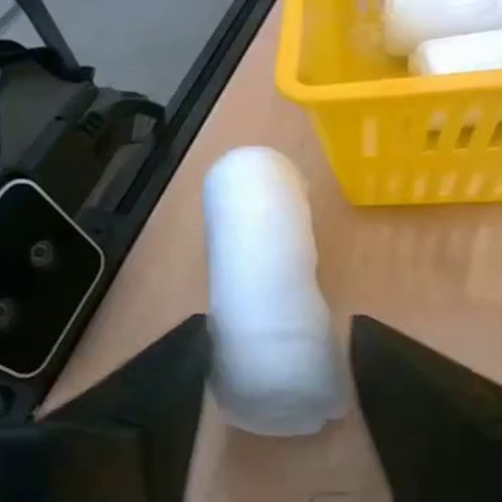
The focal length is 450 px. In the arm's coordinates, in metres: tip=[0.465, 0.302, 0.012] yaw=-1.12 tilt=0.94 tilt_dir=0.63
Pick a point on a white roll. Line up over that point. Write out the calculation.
White roll: pixel (269, 285)
Where the gripper would land: (288, 330)
Gap right in the image ≈ -0.004 m
Gap up in the image ≈ 0.011 m
Image right, in the arm's axes = (cos(yaw), sin(yaw)) = (cos(-1.12), sin(-1.12)) = (0.436, -0.900)
Image up, in the arm's axes = (-sin(yaw), cos(yaw)) = (0.900, 0.436)
Move = gap right * image right + gap up * image up = -0.004 * (0.436, -0.900) + 0.011 * (0.900, 0.436) = (0.008, 0.008) m
Target = tip + move = (0.465, 0.302) + (0.008, 0.008) = (0.473, 0.310) m
Distance to move = sqrt(0.008^2 + 0.008^2) = 0.011 m
Lined up to begin with (within 0.02 m)? 0.011 < 0.02, so yes
